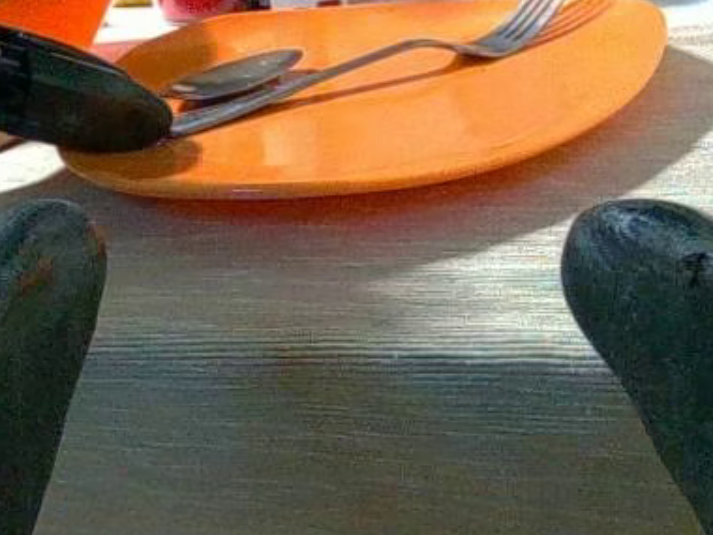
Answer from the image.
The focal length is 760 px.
how far pixel (385, 228) from pixel (359, 265)
In cm, please. Reply in plain English.
=> About 1.8cm, straight-line.
how far pixel (652, 134) from pixel (134, 331)
In cm, please. Reply in plain English.
=> About 15.6cm, straight-line.
how far pixel (201, 175) from pixel (522, 128)
In cm, please. Reply in plain English.
=> About 9.1cm, straight-line.
